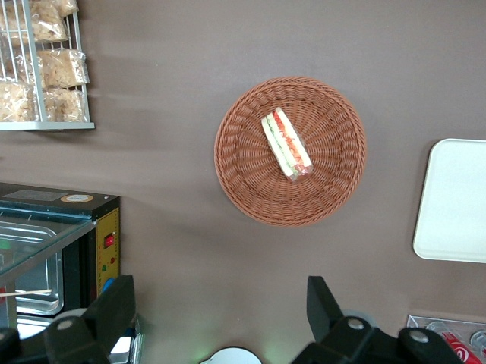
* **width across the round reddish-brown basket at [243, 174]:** 11 in
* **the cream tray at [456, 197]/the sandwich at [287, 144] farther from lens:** the cream tray
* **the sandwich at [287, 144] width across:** 2 in
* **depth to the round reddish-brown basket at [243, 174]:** 25 in
